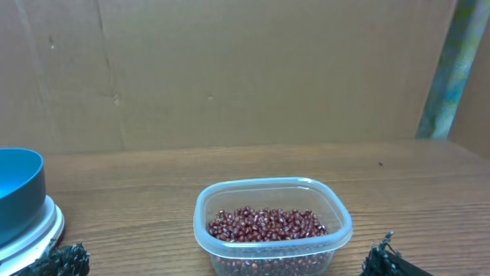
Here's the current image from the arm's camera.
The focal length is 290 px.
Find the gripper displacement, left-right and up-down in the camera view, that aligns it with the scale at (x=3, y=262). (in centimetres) Left 24.4 cm, then down 15.9 cm.
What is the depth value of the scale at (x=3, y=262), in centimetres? 30.6 cm.
